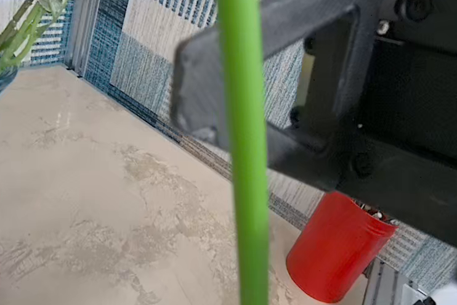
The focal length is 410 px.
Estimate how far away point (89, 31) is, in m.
0.877
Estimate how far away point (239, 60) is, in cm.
5.4
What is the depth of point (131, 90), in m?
0.881
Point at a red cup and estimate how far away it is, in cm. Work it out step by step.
Position in the image: (345, 237)
Endpoints: (303, 230), (365, 269)
Size in pixels = √((365 - 303)² + (269 - 230)²) = 73 px
Real size ≈ 10.2 cm
Distance = focal length × real size / size in pixels = 410 × 10.2 / 73 = 57.3 cm
